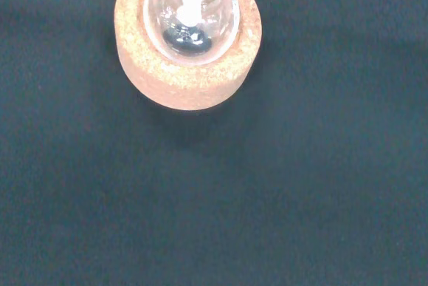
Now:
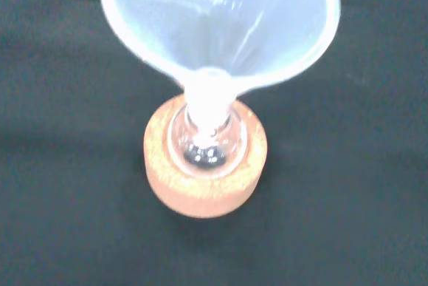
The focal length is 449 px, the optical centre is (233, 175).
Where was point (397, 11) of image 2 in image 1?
out of view
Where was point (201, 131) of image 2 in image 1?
[185, 3]
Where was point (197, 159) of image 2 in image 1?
[180, 40]
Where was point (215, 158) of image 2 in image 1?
[201, 40]
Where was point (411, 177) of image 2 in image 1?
[412, 69]
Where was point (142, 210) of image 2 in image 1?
[115, 99]
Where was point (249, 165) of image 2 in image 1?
[240, 51]
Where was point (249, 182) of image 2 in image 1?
[240, 71]
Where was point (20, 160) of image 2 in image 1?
out of view
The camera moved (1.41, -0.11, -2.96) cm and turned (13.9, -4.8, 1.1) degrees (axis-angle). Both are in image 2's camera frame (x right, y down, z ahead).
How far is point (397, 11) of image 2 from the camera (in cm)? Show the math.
Same point in image 1: out of view, so can't triangulate
Depth by eye ~ 40.0 cm
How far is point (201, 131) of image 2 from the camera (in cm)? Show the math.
Same point in image 1: (185, 3)
Lens distortion: small
Corrected for the turn = (185, 3) rotated by (-13.9, 4.8, -1.1) degrees = (223, 121)
Parallax in x = 223 - 201 = 22 px
Pixels from centre = 223 - 233 = -10 px
Depth = (focal length * move right - pixels from centre * move ahead) / parallax = (449 * 1.41 - (-10) * (-2.96)) / 22 = (633.09 - 29.6) / 22 = 603.49 / 22 = 27.4 cm
